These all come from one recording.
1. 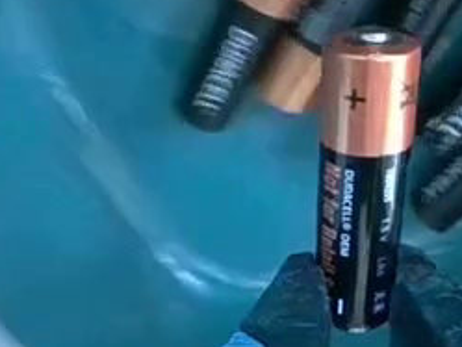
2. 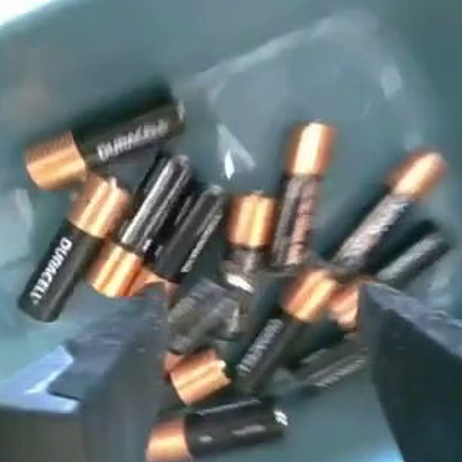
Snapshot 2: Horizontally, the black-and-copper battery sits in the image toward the left.
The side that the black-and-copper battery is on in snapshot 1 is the right.
